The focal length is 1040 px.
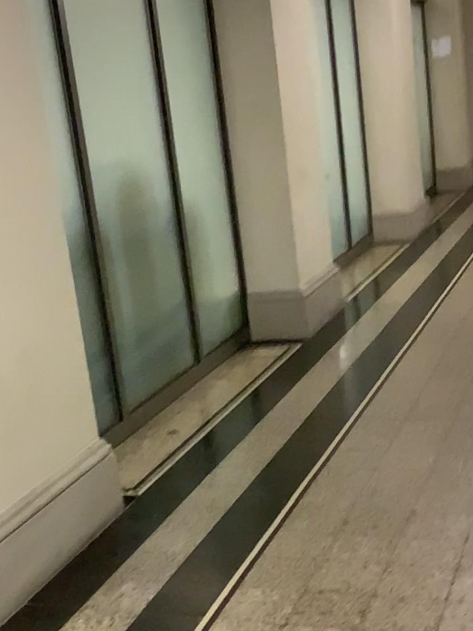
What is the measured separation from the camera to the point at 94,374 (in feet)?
13.4

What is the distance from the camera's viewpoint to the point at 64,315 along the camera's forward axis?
3561 mm

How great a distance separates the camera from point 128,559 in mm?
3382

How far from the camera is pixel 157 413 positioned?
482cm

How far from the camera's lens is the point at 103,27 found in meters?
4.76

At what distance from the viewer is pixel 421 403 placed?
4633mm

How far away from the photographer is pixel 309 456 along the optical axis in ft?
13.6

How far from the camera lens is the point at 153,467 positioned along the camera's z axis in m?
4.23

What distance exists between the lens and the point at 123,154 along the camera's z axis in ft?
15.8
